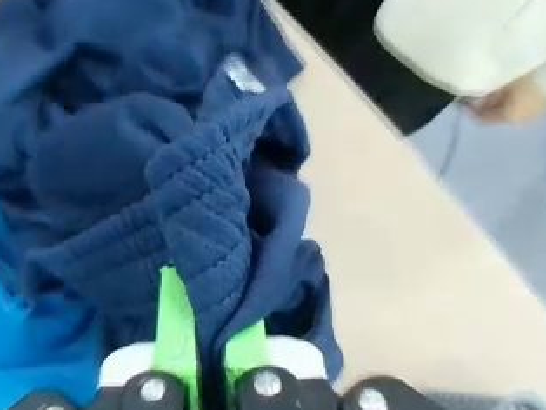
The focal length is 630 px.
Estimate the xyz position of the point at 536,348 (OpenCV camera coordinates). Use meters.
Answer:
(0.238, 0.130, 0.531)

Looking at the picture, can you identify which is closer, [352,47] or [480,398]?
[480,398]

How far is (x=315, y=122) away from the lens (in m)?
0.497

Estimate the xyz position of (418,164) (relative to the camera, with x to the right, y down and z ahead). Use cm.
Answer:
(12.1, -3.3, 51.7)

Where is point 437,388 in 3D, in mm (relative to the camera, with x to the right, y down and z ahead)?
(137, 152, 500)

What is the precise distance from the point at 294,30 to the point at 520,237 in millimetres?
1293

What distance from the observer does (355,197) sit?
49.9cm

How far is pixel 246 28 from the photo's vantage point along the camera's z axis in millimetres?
446

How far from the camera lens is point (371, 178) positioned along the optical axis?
19.86 inches

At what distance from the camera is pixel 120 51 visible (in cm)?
35.6

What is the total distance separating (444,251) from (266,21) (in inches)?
9.27

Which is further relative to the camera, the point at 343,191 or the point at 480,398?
the point at 343,191

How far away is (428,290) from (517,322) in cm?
9.7

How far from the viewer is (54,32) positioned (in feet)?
1.178

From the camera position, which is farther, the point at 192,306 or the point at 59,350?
the point at 59,350

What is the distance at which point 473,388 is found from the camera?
0.509 meters

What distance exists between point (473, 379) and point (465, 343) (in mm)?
34

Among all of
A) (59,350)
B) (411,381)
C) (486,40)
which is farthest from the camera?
(486,40)

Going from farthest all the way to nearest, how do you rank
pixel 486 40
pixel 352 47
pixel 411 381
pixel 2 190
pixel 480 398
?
1. pixel 352 47
2. pixel 486 40
3. pixel 411 381
4. pixel 480 398
5. pixel 2 190

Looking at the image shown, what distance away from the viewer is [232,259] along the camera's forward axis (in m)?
0.129

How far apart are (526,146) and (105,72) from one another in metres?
1.505

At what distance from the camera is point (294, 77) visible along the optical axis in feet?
1.611

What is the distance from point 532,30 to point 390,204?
0.229 metres
